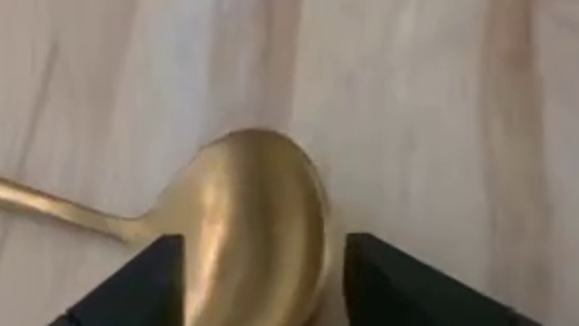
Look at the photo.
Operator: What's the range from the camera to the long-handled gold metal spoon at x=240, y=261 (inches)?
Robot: 4.3 in.
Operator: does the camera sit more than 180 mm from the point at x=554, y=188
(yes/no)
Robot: No.
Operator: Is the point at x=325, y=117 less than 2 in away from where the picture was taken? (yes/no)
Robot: No.
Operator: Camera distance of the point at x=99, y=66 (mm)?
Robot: 164 mm.
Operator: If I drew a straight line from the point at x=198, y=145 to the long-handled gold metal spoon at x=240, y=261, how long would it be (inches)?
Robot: 1.7 in.
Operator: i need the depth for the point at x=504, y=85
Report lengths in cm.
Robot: 12.6 cm.
